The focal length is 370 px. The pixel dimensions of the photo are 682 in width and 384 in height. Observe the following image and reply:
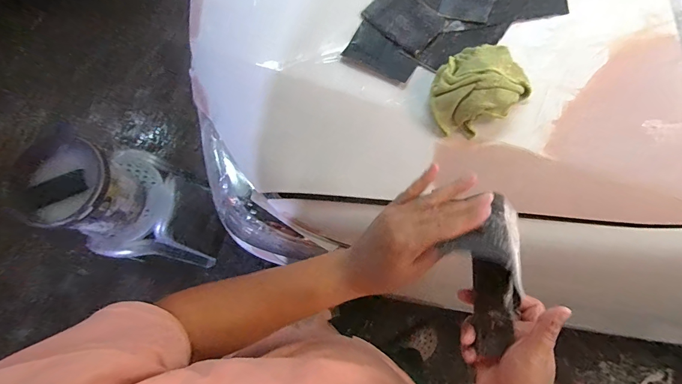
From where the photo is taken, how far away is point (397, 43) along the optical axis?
21.47 inches

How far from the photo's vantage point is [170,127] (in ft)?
5.767

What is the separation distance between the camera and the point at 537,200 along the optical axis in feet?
1.540

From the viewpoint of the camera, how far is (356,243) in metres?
0.409

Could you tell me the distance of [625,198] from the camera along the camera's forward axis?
44.5cm

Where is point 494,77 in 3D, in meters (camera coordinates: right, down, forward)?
(0.191, -0.142, 0.453)

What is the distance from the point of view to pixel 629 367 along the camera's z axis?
1.552 m

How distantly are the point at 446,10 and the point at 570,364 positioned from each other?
1.661 meters

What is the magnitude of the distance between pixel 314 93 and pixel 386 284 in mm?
327

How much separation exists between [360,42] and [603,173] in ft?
1.241

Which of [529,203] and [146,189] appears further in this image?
[146,189]

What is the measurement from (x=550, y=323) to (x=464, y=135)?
0.833ft

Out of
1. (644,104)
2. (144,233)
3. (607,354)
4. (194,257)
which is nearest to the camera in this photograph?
(644,104)

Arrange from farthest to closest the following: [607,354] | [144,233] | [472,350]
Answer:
[607,354], [144,233], [472,350]

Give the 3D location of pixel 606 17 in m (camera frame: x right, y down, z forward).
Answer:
(0.357, -0.235, 0.492)

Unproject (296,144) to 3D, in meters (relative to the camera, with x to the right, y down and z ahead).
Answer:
(-0.072, -0.078, 0.598)

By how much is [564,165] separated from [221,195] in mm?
595

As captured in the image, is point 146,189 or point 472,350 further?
point 146,189

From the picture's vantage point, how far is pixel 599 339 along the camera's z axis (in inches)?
60.46

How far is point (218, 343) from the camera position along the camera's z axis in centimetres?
40.1

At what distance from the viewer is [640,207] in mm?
437

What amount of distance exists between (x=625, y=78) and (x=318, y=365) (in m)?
0.511

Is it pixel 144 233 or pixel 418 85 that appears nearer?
pixel 418 85
